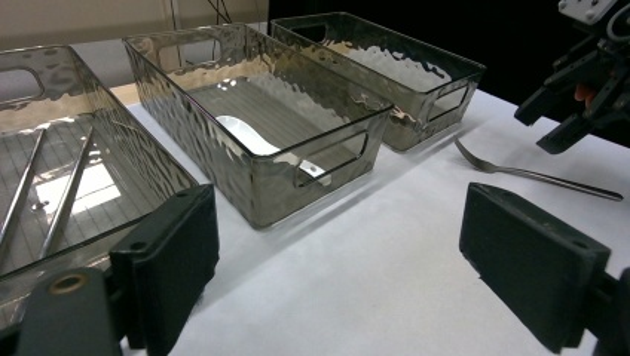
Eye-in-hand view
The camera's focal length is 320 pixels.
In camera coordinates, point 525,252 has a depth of 0.070 meters.
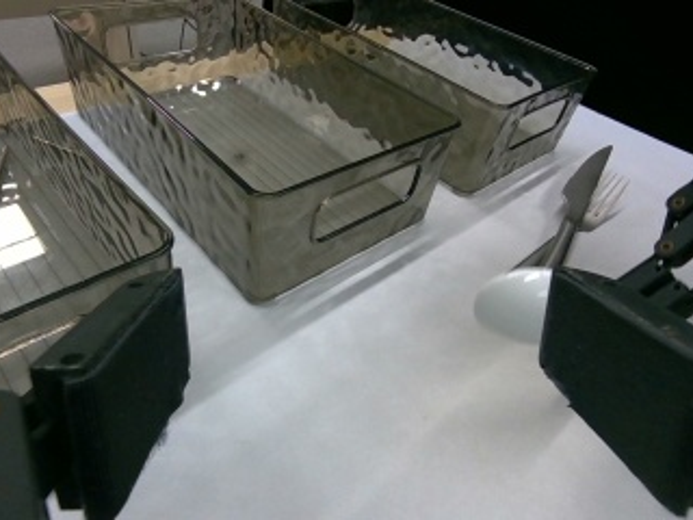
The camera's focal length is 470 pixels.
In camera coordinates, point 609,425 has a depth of 0.079 meters.
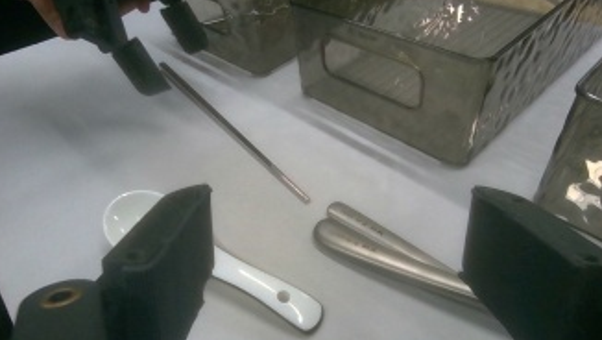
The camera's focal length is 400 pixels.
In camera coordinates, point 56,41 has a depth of 0.467 meters.
